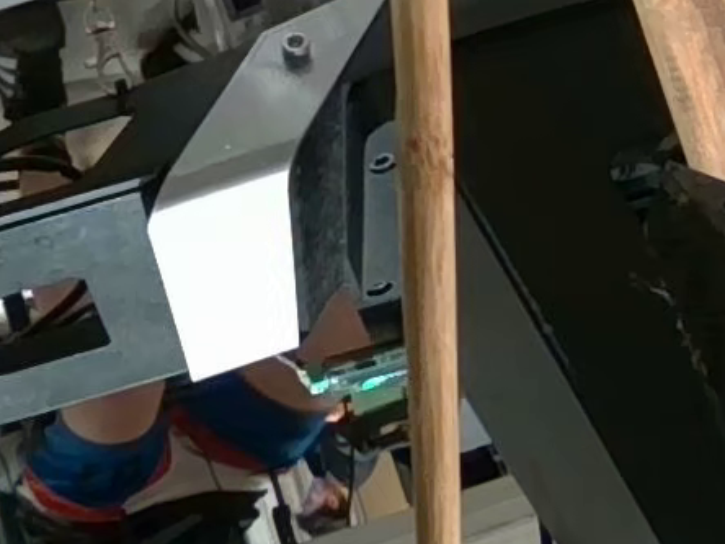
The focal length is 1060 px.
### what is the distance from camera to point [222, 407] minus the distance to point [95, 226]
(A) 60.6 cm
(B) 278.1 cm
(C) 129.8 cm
C

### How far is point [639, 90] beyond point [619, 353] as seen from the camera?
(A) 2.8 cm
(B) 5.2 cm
B

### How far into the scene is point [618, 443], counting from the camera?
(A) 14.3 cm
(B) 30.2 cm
B

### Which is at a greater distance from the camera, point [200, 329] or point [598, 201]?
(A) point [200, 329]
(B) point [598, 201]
A

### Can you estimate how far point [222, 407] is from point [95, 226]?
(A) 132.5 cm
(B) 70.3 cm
A

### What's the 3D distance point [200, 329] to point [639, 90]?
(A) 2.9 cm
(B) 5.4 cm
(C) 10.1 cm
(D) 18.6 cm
D

